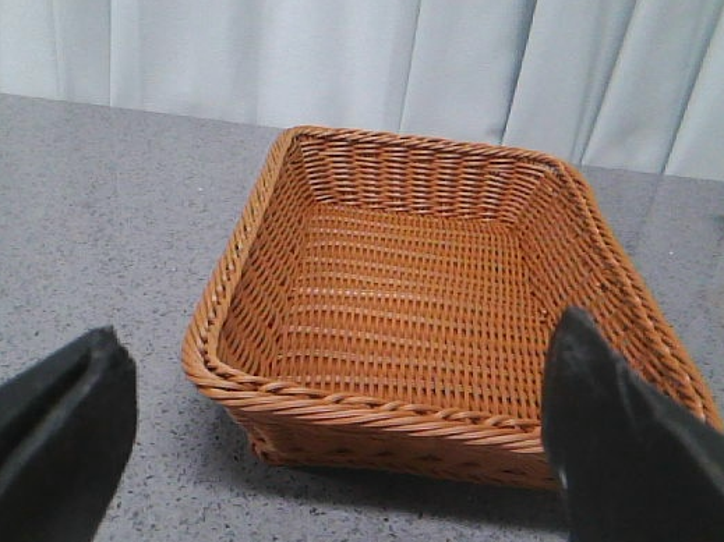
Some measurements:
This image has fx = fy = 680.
From the camera, how far is the brown basket @ <468, 172>?
(1) 57 cm (2) 16 cm (3) 37 cm (4) 25 cm
1
In this picture, how far from the camera is the surface at <28, 68>?
(1) 71 cm (2) 202 cm (3) 120 cm (4) 42 cm
1
Tell me how far into the scene the surface at <39, 237> sits, measured from the camera.
(1) 49 cm (2) 23 cm
1
Given the surface at <154, 13> and the surface at <617, 537>, return the one farther from the camera.
(1) the surface at <617, 537> (2) the surface at <154, 13>
2
How far is it from the brown basket @ <468, 172> over to the surface at <117, 445>?
(1) 49 cm (2) 106 cm
1
